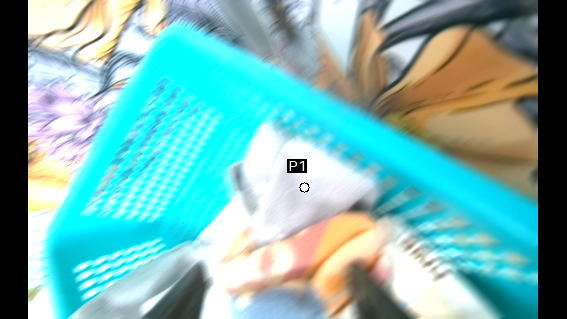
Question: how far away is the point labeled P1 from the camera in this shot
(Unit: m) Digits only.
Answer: 0.110

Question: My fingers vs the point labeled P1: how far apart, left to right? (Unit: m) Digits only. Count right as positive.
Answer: +0.017

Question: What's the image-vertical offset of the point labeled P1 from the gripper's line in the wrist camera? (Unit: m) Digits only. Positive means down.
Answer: -0.028

